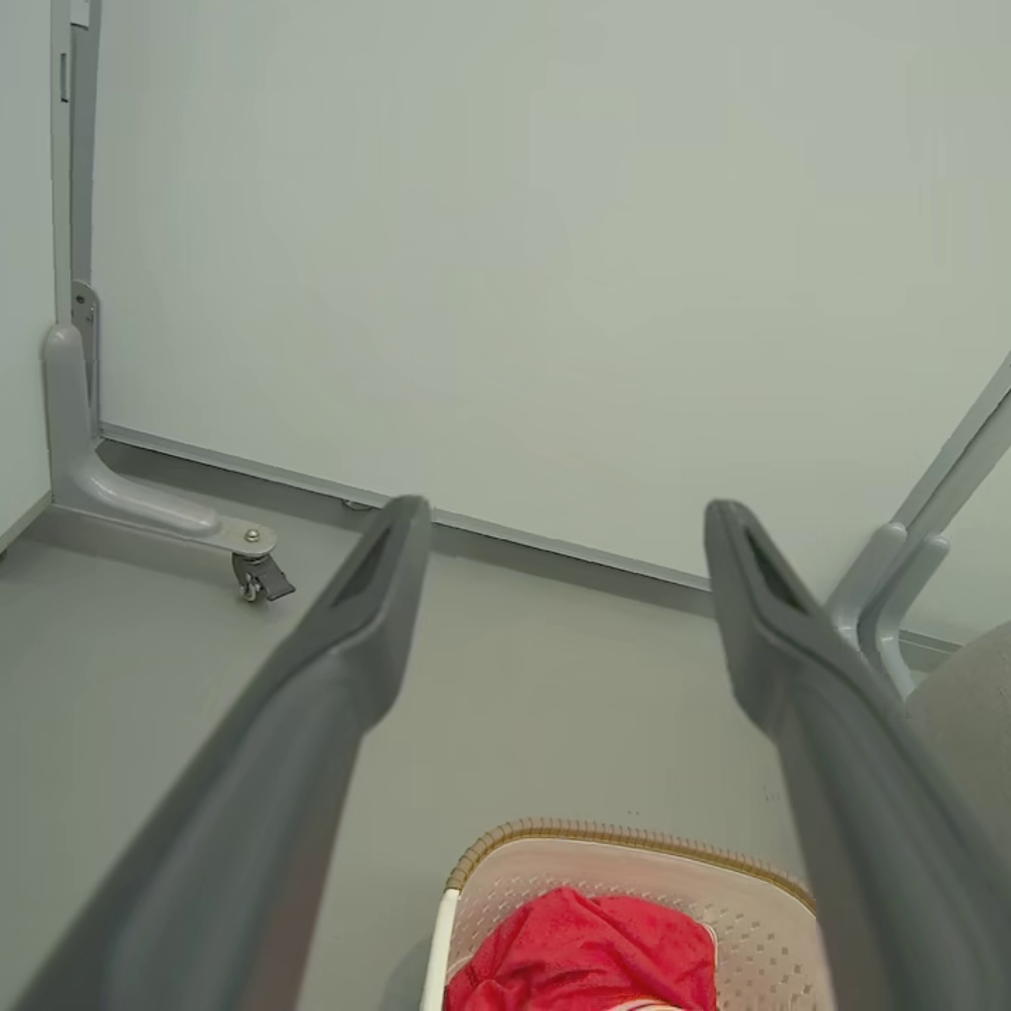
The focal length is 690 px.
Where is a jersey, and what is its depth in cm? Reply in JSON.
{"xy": [590, 948], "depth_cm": 44.6}
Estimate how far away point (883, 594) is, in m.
0.923
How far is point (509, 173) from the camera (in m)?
0.638
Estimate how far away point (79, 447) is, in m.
0.634
